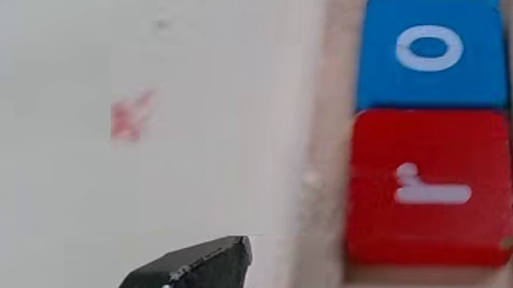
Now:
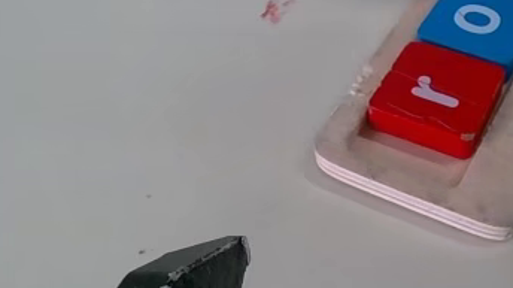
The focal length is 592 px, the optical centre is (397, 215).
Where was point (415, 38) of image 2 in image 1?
[358, 105]
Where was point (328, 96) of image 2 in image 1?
[273, 242]
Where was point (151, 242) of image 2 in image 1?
out of view
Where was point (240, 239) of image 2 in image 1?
on the gripper
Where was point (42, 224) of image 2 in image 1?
out of view
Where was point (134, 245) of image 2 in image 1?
out of view
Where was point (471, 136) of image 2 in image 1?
out of view
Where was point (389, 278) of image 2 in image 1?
out of view
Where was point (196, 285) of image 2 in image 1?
on the gripper
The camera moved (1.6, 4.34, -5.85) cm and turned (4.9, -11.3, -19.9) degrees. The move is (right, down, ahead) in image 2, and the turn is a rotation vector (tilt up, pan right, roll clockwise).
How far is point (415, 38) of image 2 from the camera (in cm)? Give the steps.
In image 1: (358, 105)
Lens distortion: small
With the camera's turn undone = (358, 105) rotated by (-4.9, 11.3, 19.9) degrees = (504, 168)
Parallax in y = 168 - 38 = 130 px
Pixels from centre = 168 - 215 = -47 px
Depth = (focal length × move down - pixels from centre × move ahead) / parallax = (592 × 4.34 - (-47) × (-5.85)) / 130 = (2569.28 - 274.95) / 130 = 2294.33 / 130 = 17.6 cm
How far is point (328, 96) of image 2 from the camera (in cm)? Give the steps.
In image 1: (273, 242)
Lens distortion: small
With the camera's turn undone = (273, 242) rotated by (-4.9, 11.3, 19.9) degrees = (379, 268)
Parallax in y = 268 - 96 = 172 px
Pixels from centre = 268 - 215 = 53 px
Depth = (focal length × move down - pixels from centre × move ahead) / parallax = (592 × 4.34 - 53 × (-5.85)) / 172 = (2569.28 - (-310.05)) / 172 = 2879.33 / 172 = 16.7 cm
